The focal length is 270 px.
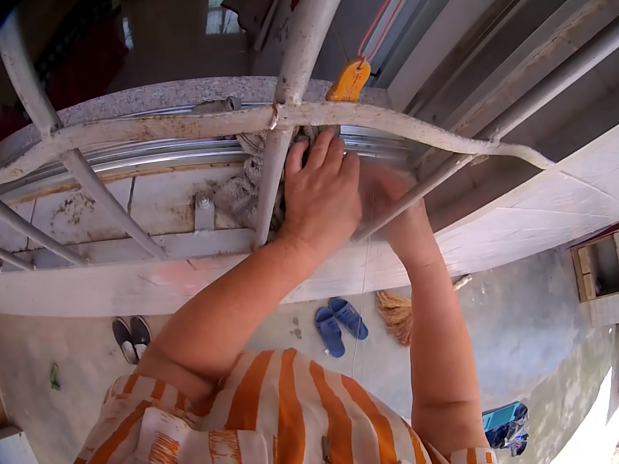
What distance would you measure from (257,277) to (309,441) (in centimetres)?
15.9

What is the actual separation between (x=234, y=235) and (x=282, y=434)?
0.686 feet

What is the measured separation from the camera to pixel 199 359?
0.227 m

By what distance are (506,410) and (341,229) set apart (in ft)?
7.480

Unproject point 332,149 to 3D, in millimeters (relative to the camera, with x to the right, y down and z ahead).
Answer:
(24, -93, 290)

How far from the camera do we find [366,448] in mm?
162

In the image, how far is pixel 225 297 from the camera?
0.811ft

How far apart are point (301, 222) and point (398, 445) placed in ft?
0.791

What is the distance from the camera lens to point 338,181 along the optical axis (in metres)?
0.269

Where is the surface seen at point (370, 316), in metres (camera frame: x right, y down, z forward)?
(0.314, 0.446, 1.325)

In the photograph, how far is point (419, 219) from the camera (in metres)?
0.275

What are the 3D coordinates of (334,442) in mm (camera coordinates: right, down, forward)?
(14, 176, 172)

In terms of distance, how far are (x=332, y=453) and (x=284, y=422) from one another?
0.158ft

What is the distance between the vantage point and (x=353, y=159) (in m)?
0.290

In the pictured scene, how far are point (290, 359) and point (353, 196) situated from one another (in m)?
0.271

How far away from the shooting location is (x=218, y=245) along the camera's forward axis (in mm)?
288

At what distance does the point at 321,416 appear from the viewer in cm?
19.8

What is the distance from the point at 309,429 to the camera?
17.3 centimetres
